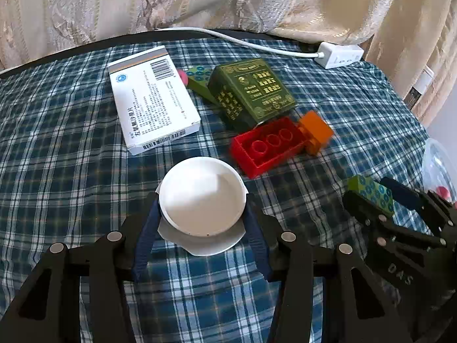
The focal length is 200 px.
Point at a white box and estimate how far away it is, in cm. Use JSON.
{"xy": [156, 110], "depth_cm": 16.4}
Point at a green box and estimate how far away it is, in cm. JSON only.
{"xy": [249, 92], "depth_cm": 16.9}
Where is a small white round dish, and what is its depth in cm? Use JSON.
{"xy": [202, 192], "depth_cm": 11.6}
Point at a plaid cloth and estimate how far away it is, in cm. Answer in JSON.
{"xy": [36, 167], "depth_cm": 14.9}
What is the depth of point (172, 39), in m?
0.312
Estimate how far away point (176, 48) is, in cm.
29.0
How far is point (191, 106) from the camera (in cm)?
16.7
